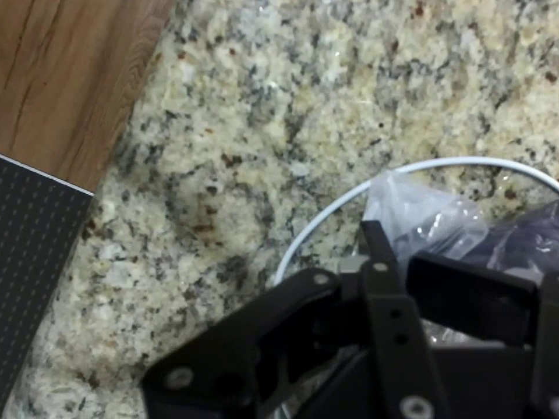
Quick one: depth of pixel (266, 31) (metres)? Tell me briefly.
The distance from the camera to pixel (266, 31) is 0.16 m.
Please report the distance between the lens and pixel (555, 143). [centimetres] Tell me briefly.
Pixel (555, 143) appears at a camera distance of 17 cm.
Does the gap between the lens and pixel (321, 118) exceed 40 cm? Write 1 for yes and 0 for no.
0
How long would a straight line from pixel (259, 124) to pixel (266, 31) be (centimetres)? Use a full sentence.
The real-world distance between pixel (259, 124) and pixel (266, 31) is approximately 3 cm.
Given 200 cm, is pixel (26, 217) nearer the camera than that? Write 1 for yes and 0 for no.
1
